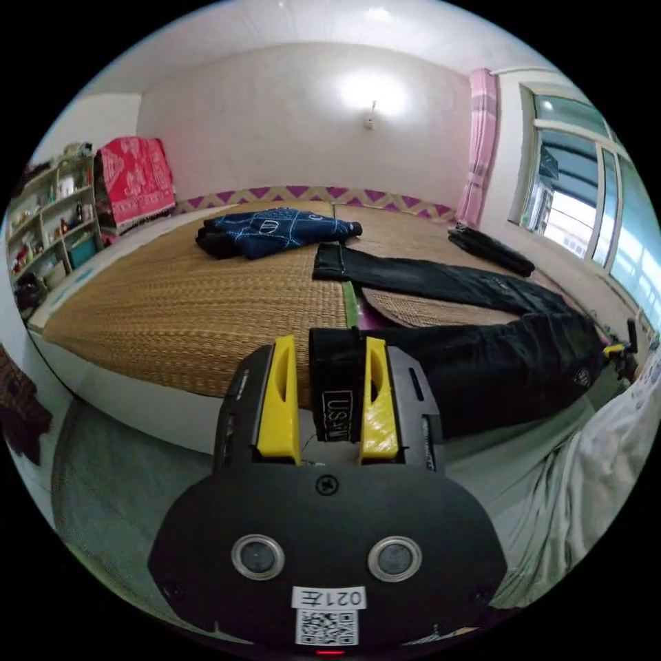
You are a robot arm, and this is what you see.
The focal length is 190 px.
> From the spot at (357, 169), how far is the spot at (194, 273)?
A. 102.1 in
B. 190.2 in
A
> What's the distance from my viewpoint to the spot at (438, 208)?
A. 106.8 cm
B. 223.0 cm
B
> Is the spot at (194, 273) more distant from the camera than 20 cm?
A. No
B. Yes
B
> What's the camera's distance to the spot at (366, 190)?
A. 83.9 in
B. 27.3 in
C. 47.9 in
A
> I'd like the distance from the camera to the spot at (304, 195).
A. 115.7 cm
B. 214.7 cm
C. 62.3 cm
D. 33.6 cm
B
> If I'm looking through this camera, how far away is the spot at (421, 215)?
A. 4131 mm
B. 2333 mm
B
